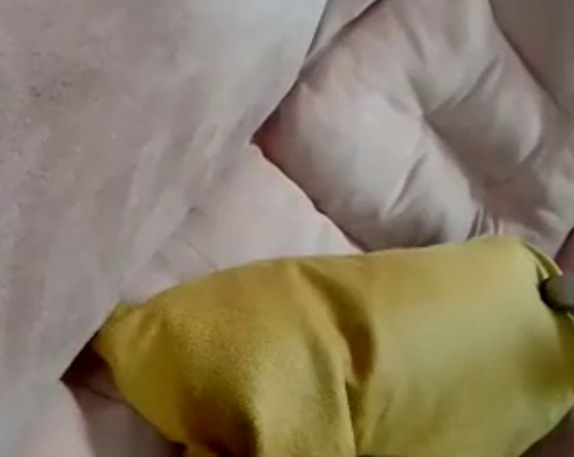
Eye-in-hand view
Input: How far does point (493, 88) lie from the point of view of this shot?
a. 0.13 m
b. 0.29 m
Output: b.
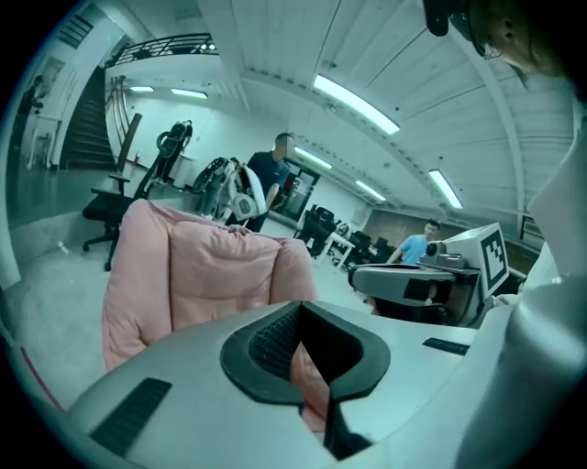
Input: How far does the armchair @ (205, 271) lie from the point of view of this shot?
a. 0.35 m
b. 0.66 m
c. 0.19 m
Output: a.
